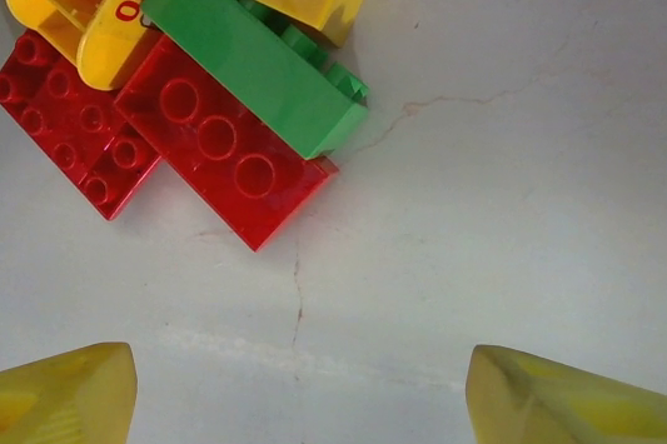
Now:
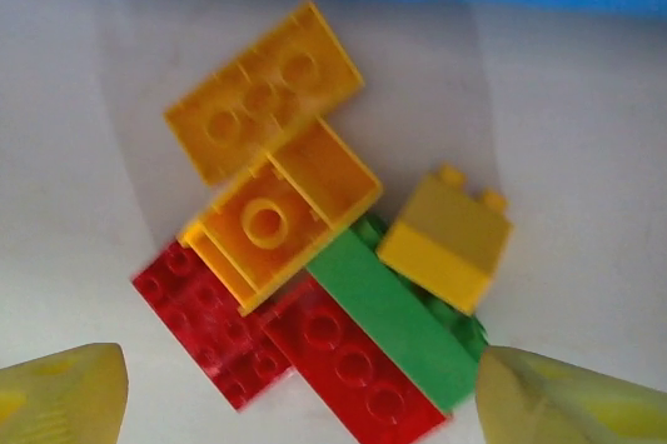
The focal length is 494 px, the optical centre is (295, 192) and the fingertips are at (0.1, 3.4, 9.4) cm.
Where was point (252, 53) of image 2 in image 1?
out of view
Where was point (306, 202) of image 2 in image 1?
out of view
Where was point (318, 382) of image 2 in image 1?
[184, 166]
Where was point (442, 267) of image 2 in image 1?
out of view
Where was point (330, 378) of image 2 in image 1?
[195, 157]
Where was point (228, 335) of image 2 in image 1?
[85, 126]
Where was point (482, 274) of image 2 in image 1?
out of view
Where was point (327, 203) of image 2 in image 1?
out of view
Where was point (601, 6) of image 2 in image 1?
out of view
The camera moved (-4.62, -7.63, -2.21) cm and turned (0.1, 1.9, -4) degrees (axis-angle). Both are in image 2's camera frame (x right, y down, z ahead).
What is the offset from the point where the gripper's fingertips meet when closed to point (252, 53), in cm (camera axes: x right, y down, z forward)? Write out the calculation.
In image 1: out of view, so can't triangulate
Depth by eye ≈ 16.3 cm
Right of the camera = (x - centre x) * depth / focal length = (252 - 295) * 16.3 / 494 = -1.4 cm
Down from the camera = (y - centre y) * depth / focal length = (53 - 192) * 16.3 / 494 = -4.6 cm
Offset = (right, down, depth) - fingertips = (-1.4, -4.6, 16.3) - (0.1, 3.4, 9.4) = (-1.5, -8.0, 6.9) cm
Between the fingers? no
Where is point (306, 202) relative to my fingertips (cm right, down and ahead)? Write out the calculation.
In image 1: out of view, so can't triangulate
Depth by eye ≈ 14.7 cm
Right of the camera = (x - centre x) * depth / focal length = (306 - 295) * 14.7 / 494 = 0.3 cm
Down from the camera = (y - centre y) * depth / focal length = (202 - 192) * 14.7 / 494 = 0.3 cm
Offset = (right, down, depth) - fingertips = (0.3, 0.3, 14.7) - (0.1, 3.4, 9.4) = (0.2, -3.1, 5.3) cm
Between the fingers? no
